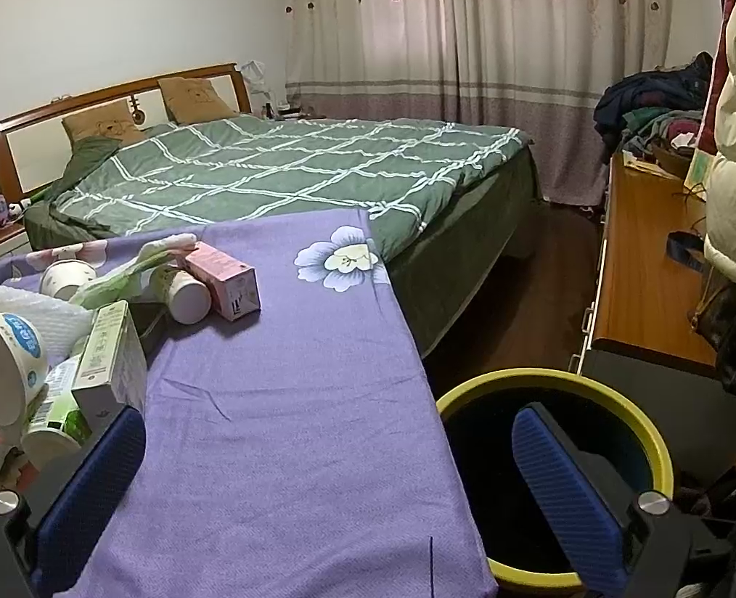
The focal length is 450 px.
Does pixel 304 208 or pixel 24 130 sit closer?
pixel 304 208

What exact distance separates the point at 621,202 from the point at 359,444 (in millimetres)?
1290

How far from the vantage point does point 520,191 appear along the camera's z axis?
1916mm

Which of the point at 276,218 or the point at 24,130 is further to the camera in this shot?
the point at 24,130

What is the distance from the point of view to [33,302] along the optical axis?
279 millimetres

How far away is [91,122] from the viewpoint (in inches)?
78.49

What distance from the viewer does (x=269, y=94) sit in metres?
3.315

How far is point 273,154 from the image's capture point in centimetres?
196.0

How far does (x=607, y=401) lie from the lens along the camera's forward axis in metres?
0.385

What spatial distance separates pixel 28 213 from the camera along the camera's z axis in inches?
67.08

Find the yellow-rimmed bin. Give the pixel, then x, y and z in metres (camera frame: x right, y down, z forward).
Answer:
(485, 463), at (0.127, 0.174, 0.441)

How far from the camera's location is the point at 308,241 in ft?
1.923

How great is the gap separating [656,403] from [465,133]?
171.9 centimetres

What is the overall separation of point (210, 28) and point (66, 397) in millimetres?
3270

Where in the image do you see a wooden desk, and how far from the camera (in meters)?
(652,275), 0.824 meters

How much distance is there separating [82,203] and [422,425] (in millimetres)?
1833

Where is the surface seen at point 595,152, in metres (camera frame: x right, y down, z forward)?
(1.493, -0.923, 2.512)

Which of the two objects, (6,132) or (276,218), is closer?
(276,218)

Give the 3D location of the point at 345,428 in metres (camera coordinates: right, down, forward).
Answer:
(-0.016, 0.095, 0.316)
